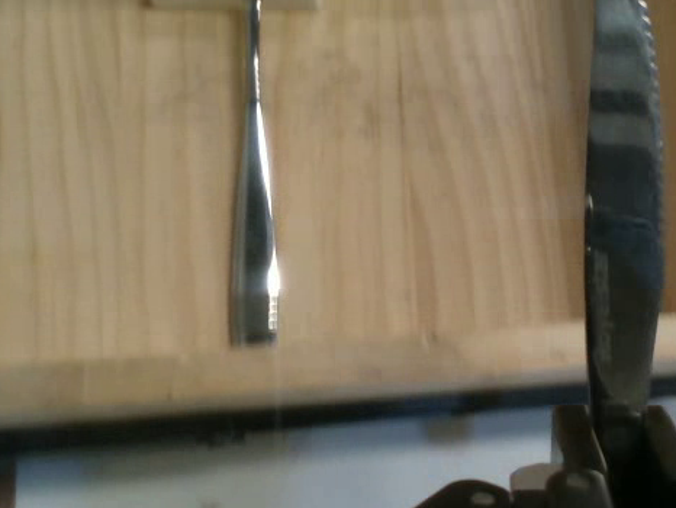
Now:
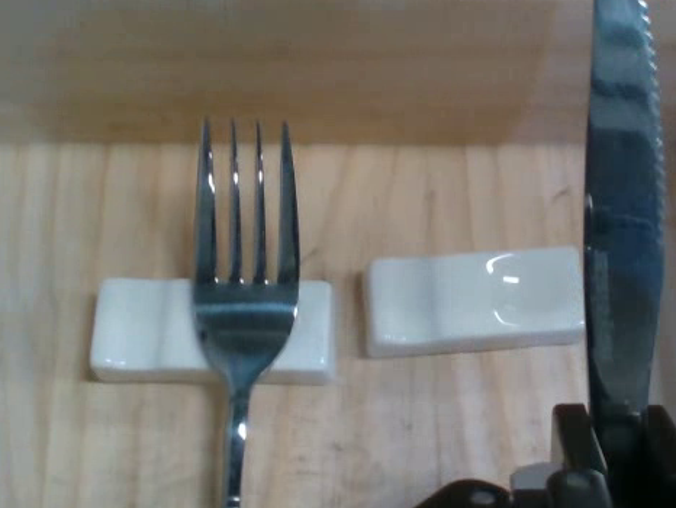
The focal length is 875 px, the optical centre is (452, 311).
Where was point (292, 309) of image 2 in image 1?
out of view
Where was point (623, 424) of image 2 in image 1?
on the gripper
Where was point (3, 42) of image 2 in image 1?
out of view
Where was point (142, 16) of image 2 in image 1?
out of view
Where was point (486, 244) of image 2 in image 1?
out of view
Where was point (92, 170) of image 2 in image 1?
out of view
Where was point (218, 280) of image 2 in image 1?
out of view
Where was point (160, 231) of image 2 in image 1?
out of view
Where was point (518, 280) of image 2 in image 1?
out of view
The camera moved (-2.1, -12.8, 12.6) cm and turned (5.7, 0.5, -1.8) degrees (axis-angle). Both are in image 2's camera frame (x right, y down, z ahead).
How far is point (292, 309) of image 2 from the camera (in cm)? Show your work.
Match in image 1: out of view, so can't triangulate
Estimated depth ≈ 28.7 cm
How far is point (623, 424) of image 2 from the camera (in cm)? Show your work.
Match in image 1: it moves with the camera, so can't triangulate
Estimated depth ≈ 17.4 cm
